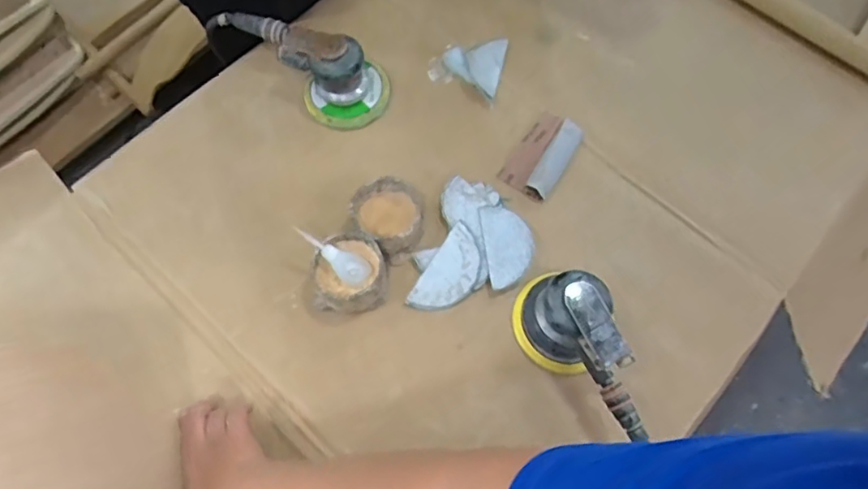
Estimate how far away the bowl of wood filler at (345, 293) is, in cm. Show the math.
Endpoints: (350, 232), (350, 313)
Physical size ~ 9.1 cm
Apparent size = 313 - 232 = 81 px
Focal length ~ 570 px
Distance = focal length * physical size / apparent size = 570 * 9.1 / 81 = 64.0 cm
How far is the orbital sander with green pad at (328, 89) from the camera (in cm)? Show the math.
Endpoints: (224, 12), (369, 123)
Physical size ~ 23.8 cm
Apparent size = sqrt((369 - 224)**2 + (123 - 12)**2) = 183 px
Distance = focal length * physical size / apparent size = 570 * 23.8 / 183 = 74.1 cm
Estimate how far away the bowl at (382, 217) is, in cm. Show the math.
Endpoints: (388, 175), (388, 258)
Physical size ~ 9.8 cm
Apparent size = 258 - 175 = 83 px
Distance = focal length * physical size / apparent size = 570 * 9.8 / 83 = 67.3 cm
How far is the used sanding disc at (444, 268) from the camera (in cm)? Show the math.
Endpoints: (465, 226), (412, 307)
Physical size ~ 11.4 cm
Apparent size = sqrt((465 - 412)**2 + (307 - 226)**2) = 97 px
Distance = focal length * physical size / apparent size = 570 * 11.4 / 97 = 67.0 cm
